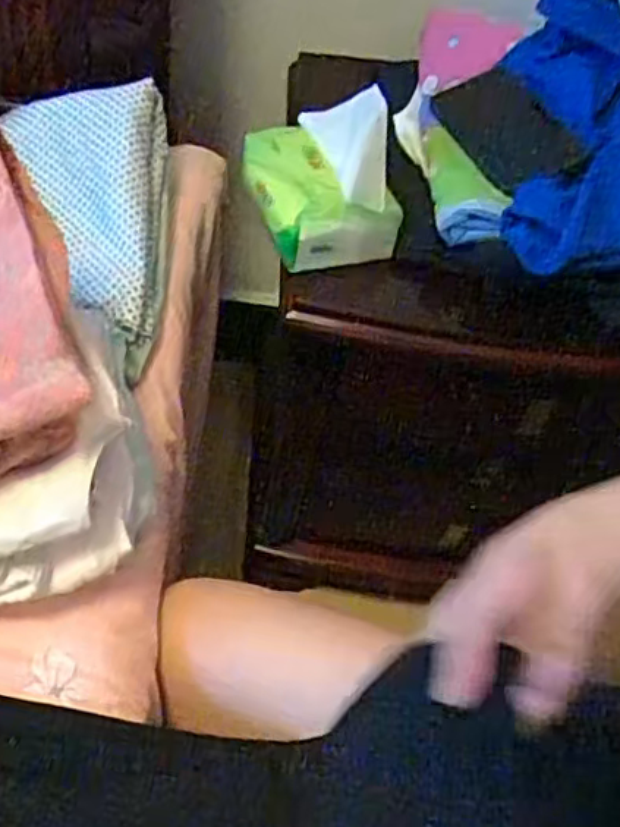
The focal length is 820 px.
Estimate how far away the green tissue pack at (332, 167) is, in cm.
69.9
